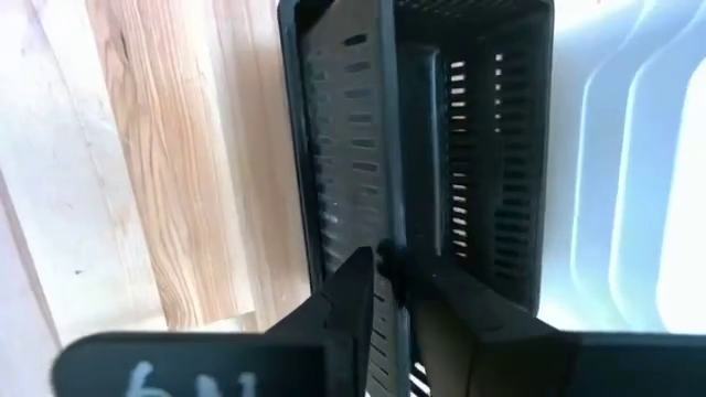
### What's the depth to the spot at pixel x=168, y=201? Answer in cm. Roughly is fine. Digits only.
17

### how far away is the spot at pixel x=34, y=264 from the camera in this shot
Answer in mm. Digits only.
155

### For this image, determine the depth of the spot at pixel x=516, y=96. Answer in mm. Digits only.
168

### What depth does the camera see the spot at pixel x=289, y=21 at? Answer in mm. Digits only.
128

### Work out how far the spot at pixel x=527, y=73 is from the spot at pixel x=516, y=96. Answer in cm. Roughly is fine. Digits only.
1

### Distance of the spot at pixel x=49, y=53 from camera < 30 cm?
Yes.

